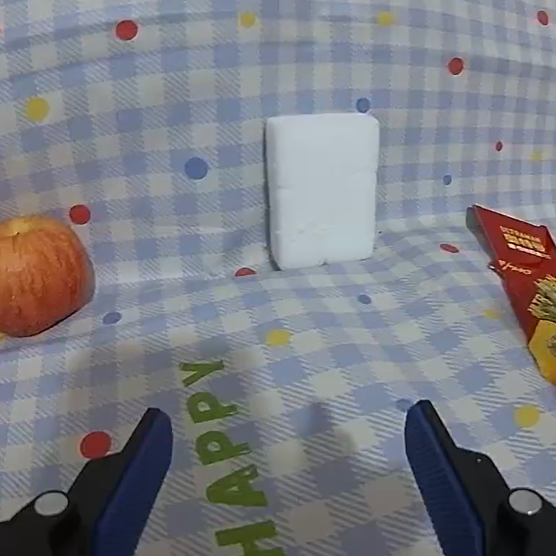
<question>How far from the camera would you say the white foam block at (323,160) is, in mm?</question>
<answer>267 mm.</answer>
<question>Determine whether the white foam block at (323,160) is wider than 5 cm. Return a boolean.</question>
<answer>True</answer>
